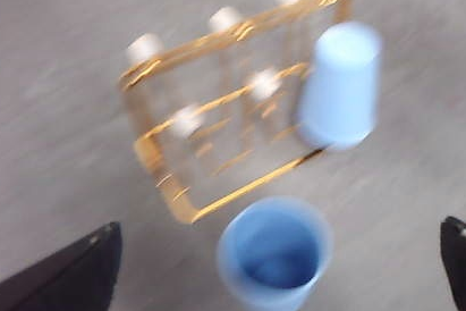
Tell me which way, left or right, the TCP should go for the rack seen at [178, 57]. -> Left.
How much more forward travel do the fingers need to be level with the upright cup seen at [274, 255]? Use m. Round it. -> ~0.31 m.
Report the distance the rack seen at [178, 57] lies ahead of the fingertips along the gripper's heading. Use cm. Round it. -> ~36 cm.
